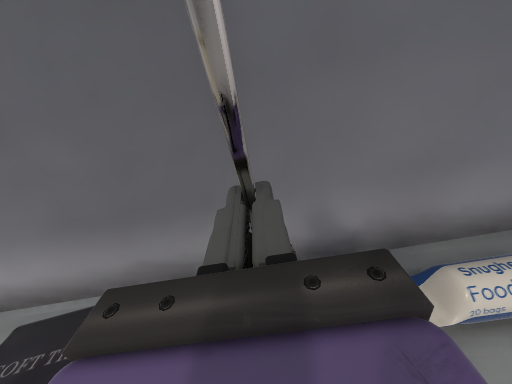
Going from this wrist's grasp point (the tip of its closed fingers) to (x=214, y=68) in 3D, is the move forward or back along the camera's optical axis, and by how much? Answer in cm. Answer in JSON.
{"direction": "back", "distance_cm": 4.8}

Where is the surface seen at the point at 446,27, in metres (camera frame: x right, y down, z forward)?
(0.194, -0.168, 0.206)

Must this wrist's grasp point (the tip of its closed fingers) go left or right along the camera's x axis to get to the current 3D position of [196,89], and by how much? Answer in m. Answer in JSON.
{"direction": "left", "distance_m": 0.063}

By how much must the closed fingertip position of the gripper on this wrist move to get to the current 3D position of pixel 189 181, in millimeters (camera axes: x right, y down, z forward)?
(-85, -20, 115)

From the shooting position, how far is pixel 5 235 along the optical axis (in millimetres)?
295

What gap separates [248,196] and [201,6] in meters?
0.101

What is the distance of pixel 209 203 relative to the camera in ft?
0.927

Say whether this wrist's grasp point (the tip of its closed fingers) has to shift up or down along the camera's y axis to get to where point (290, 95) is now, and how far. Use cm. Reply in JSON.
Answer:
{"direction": "up", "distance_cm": 11.5}

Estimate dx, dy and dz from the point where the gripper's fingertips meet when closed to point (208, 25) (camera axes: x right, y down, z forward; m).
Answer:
(-0.020, -0.087, -0.055)

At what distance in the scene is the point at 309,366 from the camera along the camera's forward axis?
4.1 centimetres

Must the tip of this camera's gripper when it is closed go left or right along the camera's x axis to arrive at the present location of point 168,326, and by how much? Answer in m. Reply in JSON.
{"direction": "left", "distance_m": 0.021}

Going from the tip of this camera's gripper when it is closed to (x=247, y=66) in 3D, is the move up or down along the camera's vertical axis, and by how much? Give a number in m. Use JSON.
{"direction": "up", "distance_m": 0.139}

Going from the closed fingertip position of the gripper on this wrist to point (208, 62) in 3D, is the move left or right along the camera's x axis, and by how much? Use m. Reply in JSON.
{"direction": "left", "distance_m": 0.022}

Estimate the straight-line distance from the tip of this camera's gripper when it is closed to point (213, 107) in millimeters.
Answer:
137

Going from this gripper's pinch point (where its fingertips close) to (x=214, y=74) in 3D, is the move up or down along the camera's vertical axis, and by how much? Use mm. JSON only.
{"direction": "up", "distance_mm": 68}

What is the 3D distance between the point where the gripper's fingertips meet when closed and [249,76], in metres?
0.147

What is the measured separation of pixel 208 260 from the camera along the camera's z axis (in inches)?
3.37

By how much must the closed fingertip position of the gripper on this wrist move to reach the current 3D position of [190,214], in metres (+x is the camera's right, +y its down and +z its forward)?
(-0.091, 0.026, 0.136)
